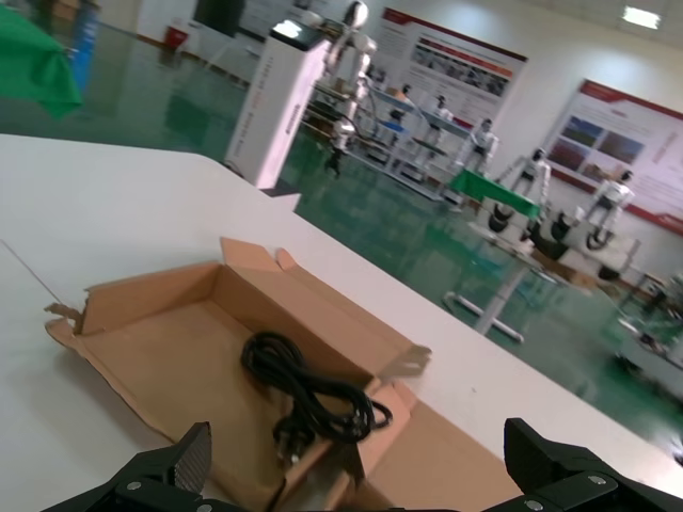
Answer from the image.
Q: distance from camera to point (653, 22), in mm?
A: It's 3483 mm away.
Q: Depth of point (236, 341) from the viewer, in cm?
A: The depth is 47.2 cm.
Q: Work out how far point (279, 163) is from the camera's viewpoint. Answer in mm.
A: Depth: 2237 mm.
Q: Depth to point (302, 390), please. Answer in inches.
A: Point (302, 390) sits about 14.4 in away.
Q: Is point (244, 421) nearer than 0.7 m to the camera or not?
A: yes
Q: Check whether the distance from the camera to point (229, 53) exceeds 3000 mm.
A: yes
